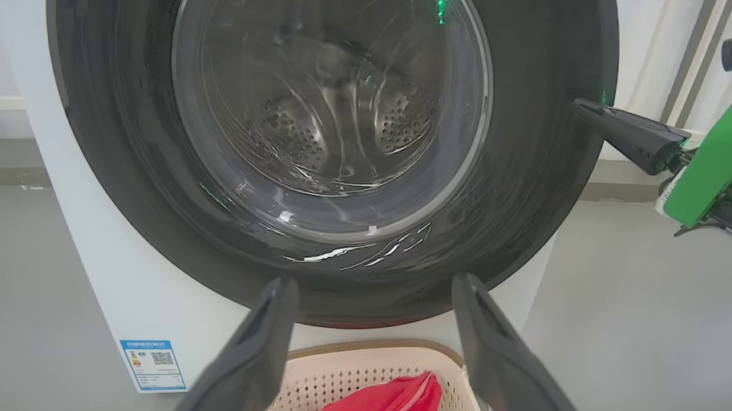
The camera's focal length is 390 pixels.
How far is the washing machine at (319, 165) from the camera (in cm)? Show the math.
Physical size ≈ 55.9 cm
Edge pixels: (46, 165), (592, 165)
Apparent size = 592 - 46 = 546 px
Depth = focal length * physical size / apparent size = 390 * 55.9 / 546 = 39.9 cm
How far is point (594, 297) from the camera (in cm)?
95.0
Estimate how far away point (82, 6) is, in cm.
31.5
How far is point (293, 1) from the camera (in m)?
0.380
